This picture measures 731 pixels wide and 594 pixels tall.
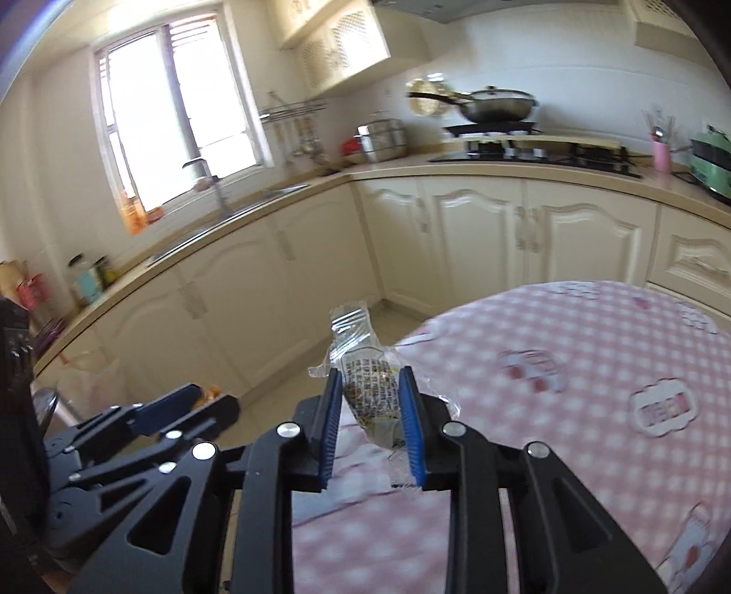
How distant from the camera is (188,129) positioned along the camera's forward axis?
1.13 m

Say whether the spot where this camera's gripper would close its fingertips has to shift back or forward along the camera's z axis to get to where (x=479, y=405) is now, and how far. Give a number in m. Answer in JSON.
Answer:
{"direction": "forward", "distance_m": 0.079}

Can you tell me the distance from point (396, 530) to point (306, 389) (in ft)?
3.77

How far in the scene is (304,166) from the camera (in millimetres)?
1589

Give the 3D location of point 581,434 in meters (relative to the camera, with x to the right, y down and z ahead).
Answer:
(0.161, 0.097, 0.151)

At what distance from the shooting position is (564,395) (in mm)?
184

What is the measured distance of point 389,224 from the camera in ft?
3.91

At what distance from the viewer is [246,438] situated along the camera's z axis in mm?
1041

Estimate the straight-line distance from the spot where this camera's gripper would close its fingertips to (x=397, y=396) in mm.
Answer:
19

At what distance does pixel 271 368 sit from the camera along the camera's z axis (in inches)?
48.70

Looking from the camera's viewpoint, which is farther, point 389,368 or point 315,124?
point 315,124

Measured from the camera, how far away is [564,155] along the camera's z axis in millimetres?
691

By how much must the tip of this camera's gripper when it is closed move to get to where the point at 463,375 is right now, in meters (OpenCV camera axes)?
(0.084, 0.026, 0.109)

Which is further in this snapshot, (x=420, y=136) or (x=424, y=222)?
(x=420, y=136)

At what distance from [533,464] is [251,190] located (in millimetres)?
1717

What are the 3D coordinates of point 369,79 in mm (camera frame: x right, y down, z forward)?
(9, -1317, 1247)

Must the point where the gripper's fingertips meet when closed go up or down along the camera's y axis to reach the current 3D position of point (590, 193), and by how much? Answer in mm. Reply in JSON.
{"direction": "up", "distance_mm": 319}

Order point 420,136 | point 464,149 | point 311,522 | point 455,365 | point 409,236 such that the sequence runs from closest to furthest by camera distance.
point 311,522, point 455,365, point 409,236, point 464,149, point 420,136

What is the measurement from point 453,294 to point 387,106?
4.026 ft

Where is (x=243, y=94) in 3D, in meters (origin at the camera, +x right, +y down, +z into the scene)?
(-0.766, -1.300, 1.240)

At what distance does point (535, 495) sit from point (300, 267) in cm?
120.1

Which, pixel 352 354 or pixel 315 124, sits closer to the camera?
pixel 352 354

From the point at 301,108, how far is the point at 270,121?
8.80 inches

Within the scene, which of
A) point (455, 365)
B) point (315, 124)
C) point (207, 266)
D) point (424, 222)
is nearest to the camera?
point (455, 365)

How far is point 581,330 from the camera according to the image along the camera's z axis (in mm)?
231

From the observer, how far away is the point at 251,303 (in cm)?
108.7

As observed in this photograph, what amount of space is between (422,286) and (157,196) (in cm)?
153.8
